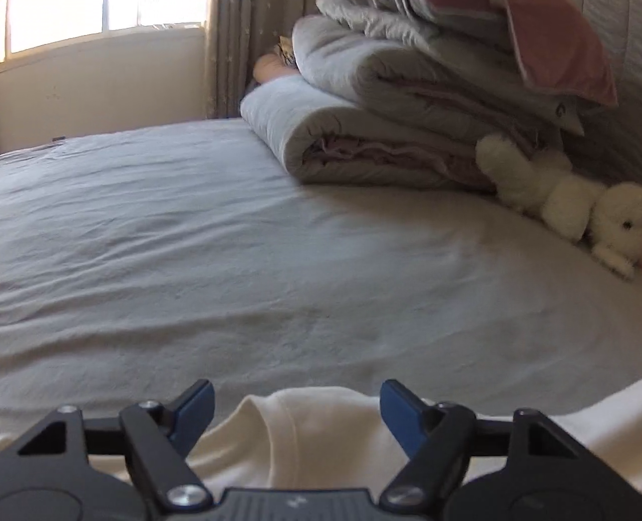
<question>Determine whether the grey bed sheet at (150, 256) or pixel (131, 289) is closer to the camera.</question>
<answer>Pixel (131, 289) is nearer.</answer>
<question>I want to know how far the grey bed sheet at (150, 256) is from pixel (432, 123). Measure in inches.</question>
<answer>Straight line: 17.5 inches.</answer>
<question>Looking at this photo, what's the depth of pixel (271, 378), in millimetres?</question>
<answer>That's 210 millimetres.</answer>
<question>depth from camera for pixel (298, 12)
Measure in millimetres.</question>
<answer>It's about 1864 millimetres away.</answer>
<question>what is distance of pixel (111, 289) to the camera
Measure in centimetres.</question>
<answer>Approximately 27.3 centimetres.</answer>
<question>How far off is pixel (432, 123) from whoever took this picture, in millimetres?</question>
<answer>About 536 millimetres.</answer>
